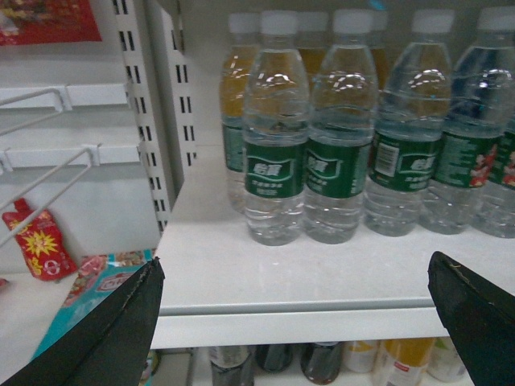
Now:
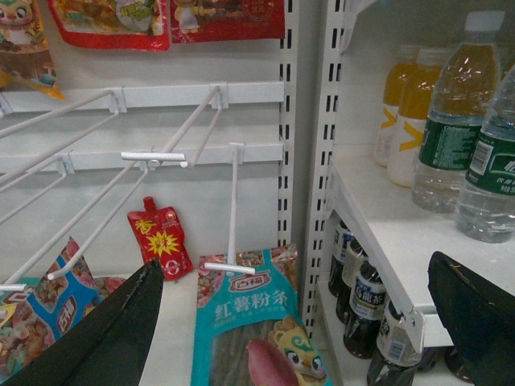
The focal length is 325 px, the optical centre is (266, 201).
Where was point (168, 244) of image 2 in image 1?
[46, 244]
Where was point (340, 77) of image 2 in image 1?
[188, 78]
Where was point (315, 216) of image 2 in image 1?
hidden
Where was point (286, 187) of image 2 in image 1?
[159, 188]
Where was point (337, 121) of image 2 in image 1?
[195, 122]
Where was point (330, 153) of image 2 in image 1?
[194, 154]
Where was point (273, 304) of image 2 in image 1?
hidden
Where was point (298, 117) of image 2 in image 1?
[161, 119]
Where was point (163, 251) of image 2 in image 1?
[41, 251]
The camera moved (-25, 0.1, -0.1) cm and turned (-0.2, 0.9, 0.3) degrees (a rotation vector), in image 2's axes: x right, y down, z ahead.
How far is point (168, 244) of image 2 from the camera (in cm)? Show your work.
Same point in image 1: (46, 244)
Lens distortion: small
Corrected for the turn = (46, 244) rotated by (0.2, -0.9, -0.3) degrees = (39, 244)
Disparity in x = 39 - 168 = -129 px
Pixels from centre = 39 - 266 = -227 px
Depth = (focal length · move right - pixels from centre · move ahead) / disparity = (325 · (-25) - (-227) · (-0.1)) / (-129) = (-8125 - 22.7) / (-129) = -8147.7 / (-129) = 63.2 cm
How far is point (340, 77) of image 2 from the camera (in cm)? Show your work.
Same point in image 1: (188, 78)
Lens distortion: small
Corrected for the turn = (188, 78) rotated by (0.2, -0.9, -0.3) degrees = (182, 77)
Disparity in x = 182 - 340 = -158 px
Pixels from centre = 182 - 266 = -84 px
Depth = (focal length · move right - pixels from centre · move ahead) / disparity = (325 · (-25) - (-84) · (-0.1)) / (-158) = (-8125 - 8.4) / (-158) = -8133.4 / (-158) = 51.5 cm
